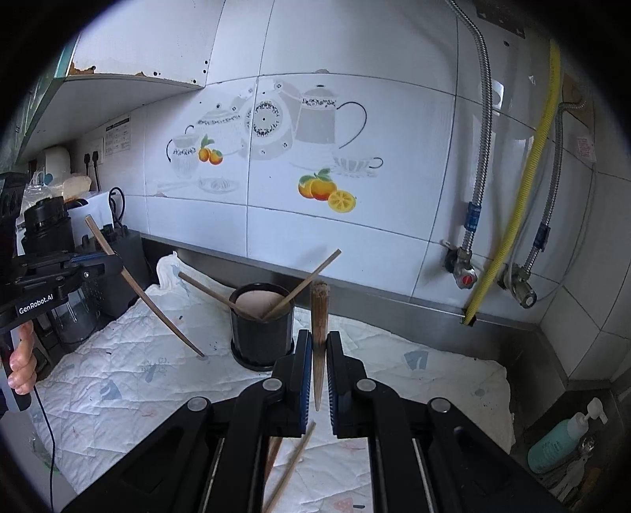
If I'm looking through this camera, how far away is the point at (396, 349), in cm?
40.9
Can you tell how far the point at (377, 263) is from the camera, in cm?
41.6
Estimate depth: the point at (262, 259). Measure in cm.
47.9
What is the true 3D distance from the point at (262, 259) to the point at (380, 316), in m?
0.255
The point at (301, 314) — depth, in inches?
18.2
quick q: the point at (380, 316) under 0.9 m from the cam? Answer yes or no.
Yes.
